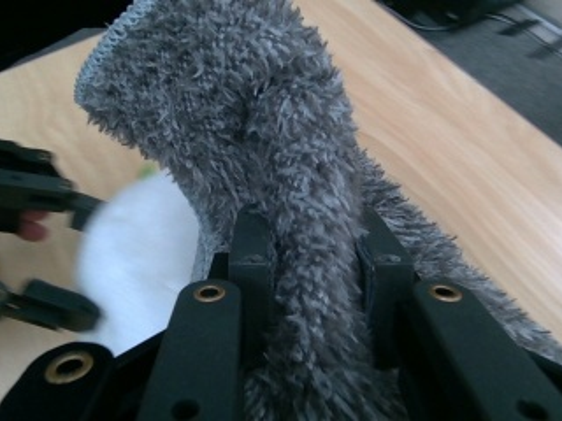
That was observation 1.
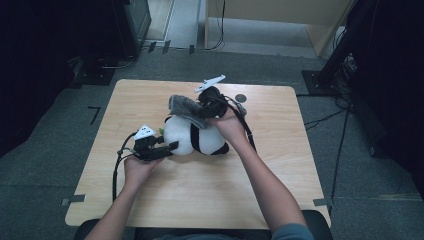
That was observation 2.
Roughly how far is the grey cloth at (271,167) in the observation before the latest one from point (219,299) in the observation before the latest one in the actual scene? Approx. 0.036m.
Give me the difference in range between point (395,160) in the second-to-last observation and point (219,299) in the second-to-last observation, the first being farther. Approx. 0.248m.
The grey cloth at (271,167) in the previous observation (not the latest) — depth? Approx. 0.091m.
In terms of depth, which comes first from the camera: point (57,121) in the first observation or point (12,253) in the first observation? Point (12,253) in the first observation.
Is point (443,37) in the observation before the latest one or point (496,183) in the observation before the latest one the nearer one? Point (496,183) in the observation before the latest one.
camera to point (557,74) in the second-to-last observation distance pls Approx. 1.266m.
